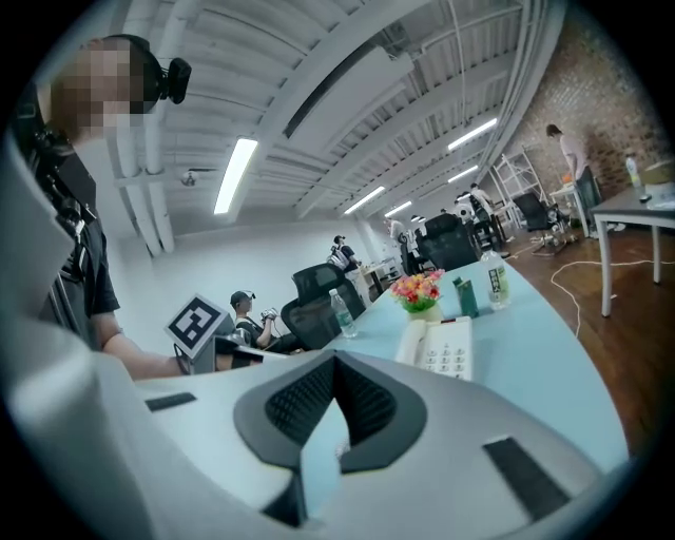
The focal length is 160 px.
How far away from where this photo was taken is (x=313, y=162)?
2589mm

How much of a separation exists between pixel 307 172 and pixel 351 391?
3326mm

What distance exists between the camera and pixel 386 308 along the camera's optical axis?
819 millimetres

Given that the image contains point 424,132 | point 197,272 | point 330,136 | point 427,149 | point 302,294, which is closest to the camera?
point 302,294

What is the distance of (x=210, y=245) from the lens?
7.513 ft

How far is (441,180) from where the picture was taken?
422.6 cm

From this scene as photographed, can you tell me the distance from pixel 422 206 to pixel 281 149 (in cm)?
466.6

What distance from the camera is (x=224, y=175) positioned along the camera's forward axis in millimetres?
1282

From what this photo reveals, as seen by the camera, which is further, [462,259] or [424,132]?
[424,132]

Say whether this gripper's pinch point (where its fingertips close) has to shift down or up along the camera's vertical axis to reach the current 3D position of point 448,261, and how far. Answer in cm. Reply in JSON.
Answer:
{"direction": "up", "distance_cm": 12.2}

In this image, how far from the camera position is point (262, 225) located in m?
3.045

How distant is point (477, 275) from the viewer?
2.025ft

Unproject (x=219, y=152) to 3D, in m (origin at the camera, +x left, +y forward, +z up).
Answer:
(1.480, 1.457, 1.458)

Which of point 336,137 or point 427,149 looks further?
point 427,149

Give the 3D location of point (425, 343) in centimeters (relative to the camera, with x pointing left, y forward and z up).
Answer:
(-20.1, 32.1, -17.2)

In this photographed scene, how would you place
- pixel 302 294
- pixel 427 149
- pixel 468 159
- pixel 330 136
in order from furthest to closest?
pixel 468 159, pixel 427 149, pixel 330 136, pixel 302 294

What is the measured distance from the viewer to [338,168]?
9.261 feet

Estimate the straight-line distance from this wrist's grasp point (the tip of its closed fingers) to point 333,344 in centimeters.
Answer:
63.9

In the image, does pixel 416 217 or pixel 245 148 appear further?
pixel 416 217

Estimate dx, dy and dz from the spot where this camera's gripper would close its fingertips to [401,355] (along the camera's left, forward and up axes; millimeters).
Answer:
(-143, 198, -135)

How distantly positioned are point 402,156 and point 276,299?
14.398 feet

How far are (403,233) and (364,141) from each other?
5.888ft

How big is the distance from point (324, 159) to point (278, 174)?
87.5 cm

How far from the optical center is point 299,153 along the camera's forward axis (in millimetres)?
2219

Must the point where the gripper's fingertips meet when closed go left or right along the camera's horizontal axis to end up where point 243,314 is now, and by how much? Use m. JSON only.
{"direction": "left", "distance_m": 1.038}

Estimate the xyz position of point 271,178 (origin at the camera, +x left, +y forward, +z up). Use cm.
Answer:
(116.3, 245.8, 157.4)

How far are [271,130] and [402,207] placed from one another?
4.533 metres
